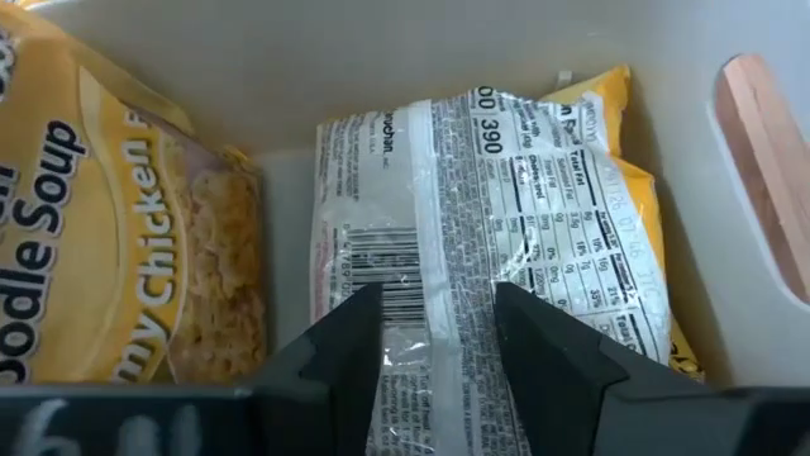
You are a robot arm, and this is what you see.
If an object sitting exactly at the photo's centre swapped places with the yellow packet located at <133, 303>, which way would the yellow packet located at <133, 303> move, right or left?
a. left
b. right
b
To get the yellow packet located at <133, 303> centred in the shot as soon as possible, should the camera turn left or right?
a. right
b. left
b
